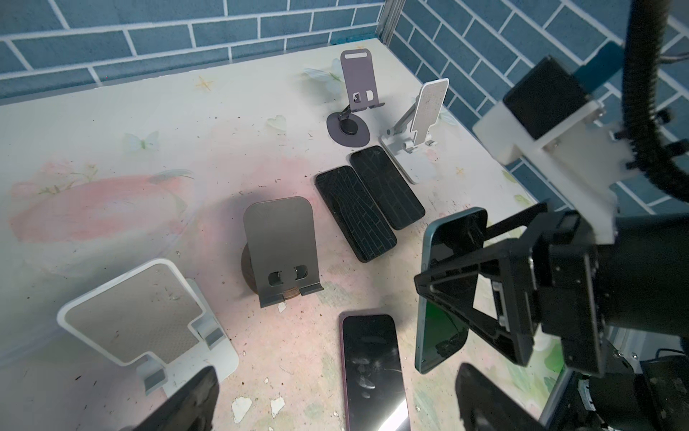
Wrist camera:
Q1. Is 30 cm of forward travel too little to carry the fingertips to the point where they line up with the dark grey phone stand at <348, 129>? Yes or no?
A1. yes

Q2. Answer right or left: which side of the white stand at <405, 142> is the gripper on in the image?
A2. left

Q3. Which sideways direction should the gripper take to line up with the dark grey phone stand at <348, 129>?
A3. right

Q4. Should the gripper go up or down in the frame to approach the white stand at <405, 142>?
A4. up

Q5. As seen in this image, should the gripper go down or up to get clear of the dark grey phone stand at <348, 129>?
A5. down

